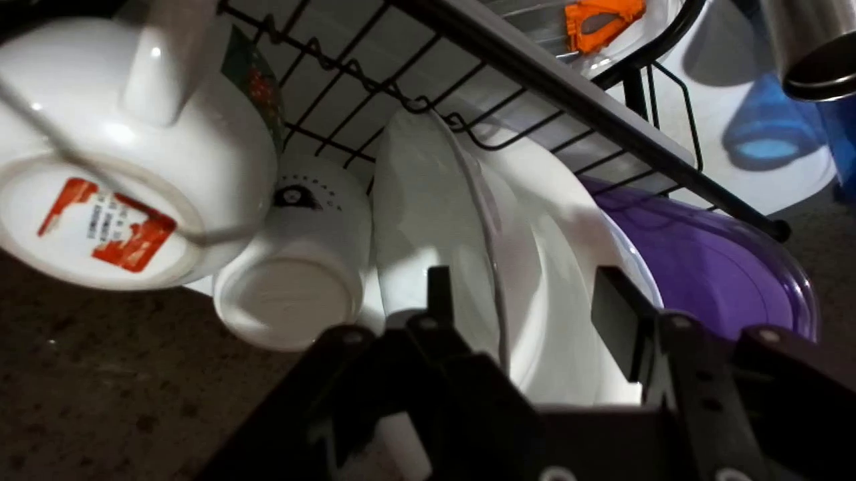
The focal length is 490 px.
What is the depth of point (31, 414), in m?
0.272
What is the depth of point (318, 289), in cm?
26.1
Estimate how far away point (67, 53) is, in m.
0.157
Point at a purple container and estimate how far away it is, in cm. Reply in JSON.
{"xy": [729, 278], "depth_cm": 26.2}
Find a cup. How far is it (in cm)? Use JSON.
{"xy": [289, 286], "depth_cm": 25.5}
